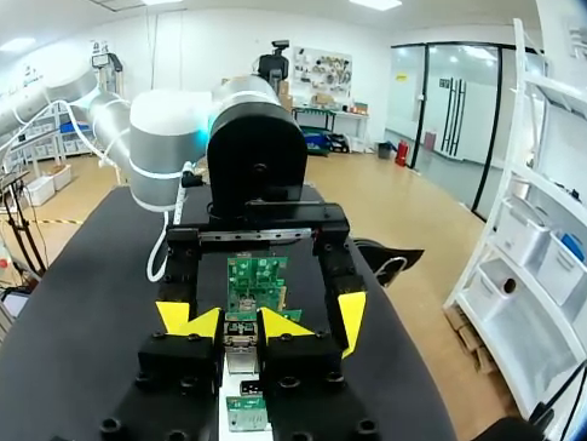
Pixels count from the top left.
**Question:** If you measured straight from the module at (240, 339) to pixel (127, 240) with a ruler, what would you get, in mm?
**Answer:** My estimate is 502 mm.

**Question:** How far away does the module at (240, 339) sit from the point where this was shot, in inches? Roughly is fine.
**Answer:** 5 in.

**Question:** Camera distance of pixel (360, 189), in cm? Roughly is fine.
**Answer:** I'd say 300 cm.

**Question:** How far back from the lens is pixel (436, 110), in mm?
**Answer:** Somewhere near 3467 mm.

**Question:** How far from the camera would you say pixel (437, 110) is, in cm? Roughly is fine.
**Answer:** Roughly 343 cm.

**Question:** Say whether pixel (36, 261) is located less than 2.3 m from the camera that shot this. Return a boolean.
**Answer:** True

